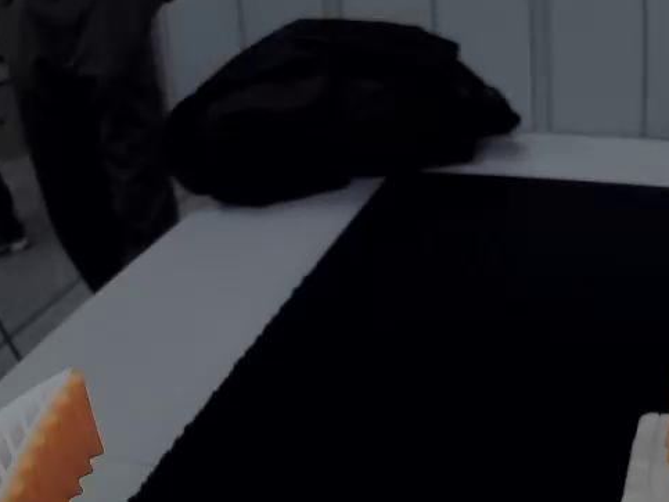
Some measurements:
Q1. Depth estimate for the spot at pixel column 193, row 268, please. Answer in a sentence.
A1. Looking through the camera, the spot at pixel column 193, row 268 is about 0.74 m away.

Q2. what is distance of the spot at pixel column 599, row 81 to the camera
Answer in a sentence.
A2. The spot at pixel column 599, row 81 lies at roughly 3.29 m from the camera.

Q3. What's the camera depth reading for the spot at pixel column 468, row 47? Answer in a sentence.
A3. Relative to the camera, the spot at pixel column 468, row 47 sits at a depth of 3.43 m.

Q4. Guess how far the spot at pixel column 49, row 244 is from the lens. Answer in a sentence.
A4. The camera depth at the spot at pixel column 49, row 244 is 2.97 m.

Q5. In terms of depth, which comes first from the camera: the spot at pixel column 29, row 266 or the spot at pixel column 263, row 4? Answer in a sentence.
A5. For the spot at pixel column 29, row 266 versus the spot at pixel column 263, row 4, closer to the camera is the spot at pixel column 29, row 266.

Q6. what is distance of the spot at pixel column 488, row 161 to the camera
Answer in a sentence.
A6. The z-distance from the camera to the spot at pixel column 488, row 161 is 0.98 m.

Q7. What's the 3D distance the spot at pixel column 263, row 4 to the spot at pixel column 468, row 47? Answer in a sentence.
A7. Between the spot at pixel column 263, row 4 and the spot at pixel column 468, row 47, the distance is 1.05 m.

